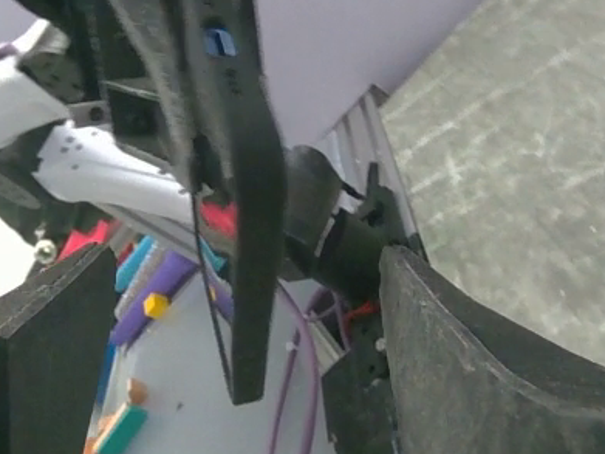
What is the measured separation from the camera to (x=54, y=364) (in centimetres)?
10.8

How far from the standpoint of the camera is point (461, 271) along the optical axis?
502 mm

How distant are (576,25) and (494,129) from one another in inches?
4.11

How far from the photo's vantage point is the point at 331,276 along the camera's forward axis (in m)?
0.540

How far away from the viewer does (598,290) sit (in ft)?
1.304

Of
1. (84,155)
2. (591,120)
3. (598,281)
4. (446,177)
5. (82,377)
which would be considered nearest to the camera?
(82,377)

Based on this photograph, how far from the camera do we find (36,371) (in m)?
0.100

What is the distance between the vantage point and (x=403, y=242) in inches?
22.26

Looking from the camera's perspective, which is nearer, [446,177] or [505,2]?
[446,177]

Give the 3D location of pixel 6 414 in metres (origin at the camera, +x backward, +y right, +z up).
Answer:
(-0.089, -0.039, -0.025)

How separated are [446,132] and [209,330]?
376mm

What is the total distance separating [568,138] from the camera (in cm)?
48.0

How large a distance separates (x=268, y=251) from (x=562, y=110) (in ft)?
1.338

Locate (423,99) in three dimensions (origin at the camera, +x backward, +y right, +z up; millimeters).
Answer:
(-683, 122, 130)

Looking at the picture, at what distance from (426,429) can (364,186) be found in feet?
1.911

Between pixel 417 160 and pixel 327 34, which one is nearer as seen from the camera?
pixel 417 160

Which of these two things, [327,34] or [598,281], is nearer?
[598,281]

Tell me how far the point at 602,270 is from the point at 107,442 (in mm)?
645

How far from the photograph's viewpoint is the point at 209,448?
26.20 inches

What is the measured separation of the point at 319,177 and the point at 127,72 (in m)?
0.272

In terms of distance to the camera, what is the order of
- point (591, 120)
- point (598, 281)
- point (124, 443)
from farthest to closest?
point (124, 443) → point (591, 120) → point (598, 281)

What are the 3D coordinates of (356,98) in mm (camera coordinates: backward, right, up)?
(-796, 64, 154)

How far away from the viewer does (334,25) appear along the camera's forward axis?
740mm
